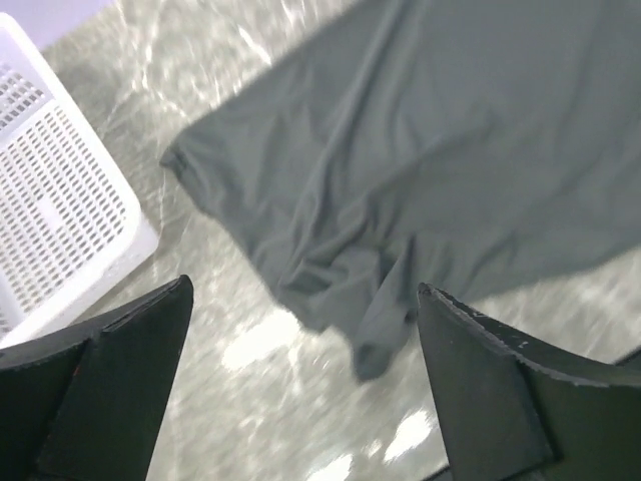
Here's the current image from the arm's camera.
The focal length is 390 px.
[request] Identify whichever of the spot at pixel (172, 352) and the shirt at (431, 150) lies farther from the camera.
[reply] the shirt at (431, 150)
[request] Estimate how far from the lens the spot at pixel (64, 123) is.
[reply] about 50.7 cm
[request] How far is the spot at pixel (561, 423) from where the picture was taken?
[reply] about 6.0 cm
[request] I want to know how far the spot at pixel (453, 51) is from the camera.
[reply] about 43.2 cm
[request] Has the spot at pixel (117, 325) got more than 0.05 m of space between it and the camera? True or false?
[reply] true
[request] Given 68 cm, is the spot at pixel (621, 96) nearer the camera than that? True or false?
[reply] true
